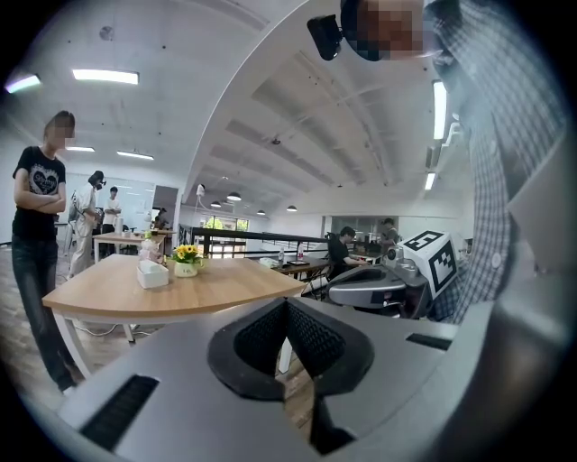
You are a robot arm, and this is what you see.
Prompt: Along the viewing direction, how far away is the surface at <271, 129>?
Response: 3.04m.

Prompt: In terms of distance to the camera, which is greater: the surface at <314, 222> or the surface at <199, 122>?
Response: The surface at <314, 222>.

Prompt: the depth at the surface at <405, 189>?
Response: 4.18m.

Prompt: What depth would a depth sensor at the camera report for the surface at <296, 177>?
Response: 5.48m.

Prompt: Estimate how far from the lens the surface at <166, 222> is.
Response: 3.88m.

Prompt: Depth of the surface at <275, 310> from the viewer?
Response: 0.09m.

